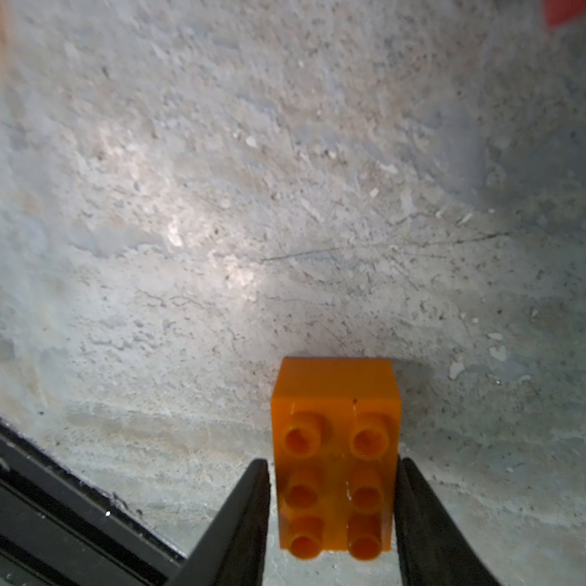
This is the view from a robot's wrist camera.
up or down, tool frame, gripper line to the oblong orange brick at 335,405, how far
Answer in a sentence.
The vertical component of the oblong orange brick at 335,405's offset from the gripper axis, in the wrist image, is 0.029 m up.
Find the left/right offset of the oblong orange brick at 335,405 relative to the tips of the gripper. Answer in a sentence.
Taken left-right from the claw, the oblong orange brick at 335,405 is located 0.003 m right.
